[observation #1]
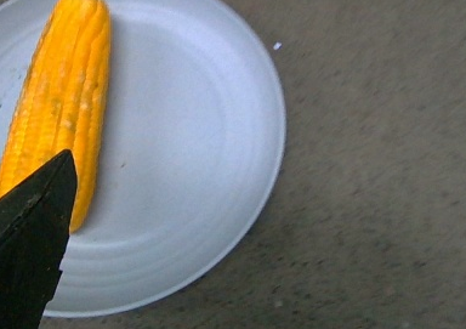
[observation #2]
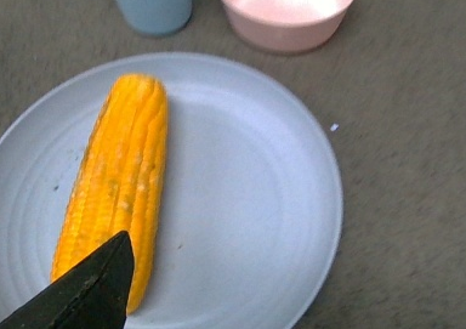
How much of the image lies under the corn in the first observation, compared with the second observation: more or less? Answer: more
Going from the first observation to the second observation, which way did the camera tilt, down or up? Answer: up
